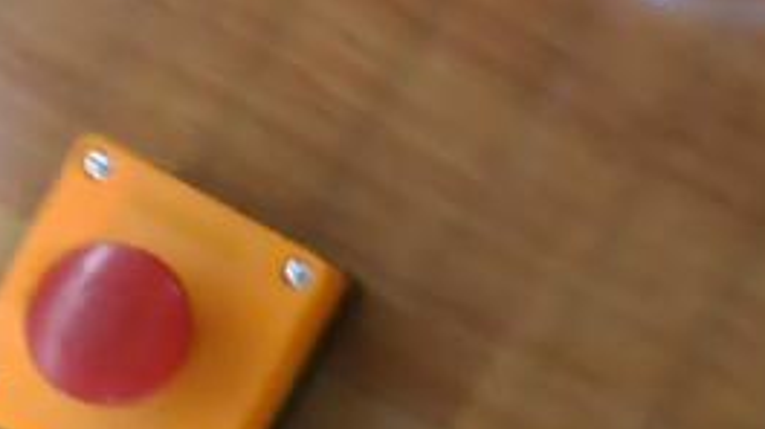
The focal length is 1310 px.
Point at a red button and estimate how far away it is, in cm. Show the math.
Pixel: (146, 334)
Edges: (27, 323), (192, 323)
Size in pixels = 192 - 27 = 165 px
Actual size: about 3.9 cm
Depth = focal length * actual size / size in pixels = 1310 * 3.9 / 165 = 31.0 cm
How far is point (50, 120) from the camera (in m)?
0.396
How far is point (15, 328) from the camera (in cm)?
33.0
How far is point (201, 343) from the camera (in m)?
0.327
